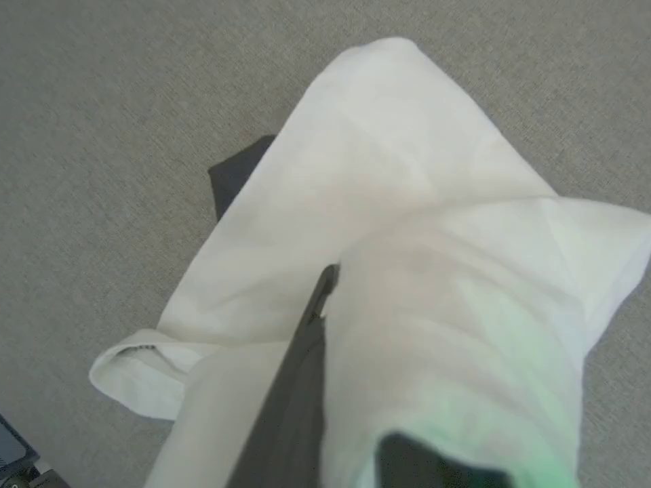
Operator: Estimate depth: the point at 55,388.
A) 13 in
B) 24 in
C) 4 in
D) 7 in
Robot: D
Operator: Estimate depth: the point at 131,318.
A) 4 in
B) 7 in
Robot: B
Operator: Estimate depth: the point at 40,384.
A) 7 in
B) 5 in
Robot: A
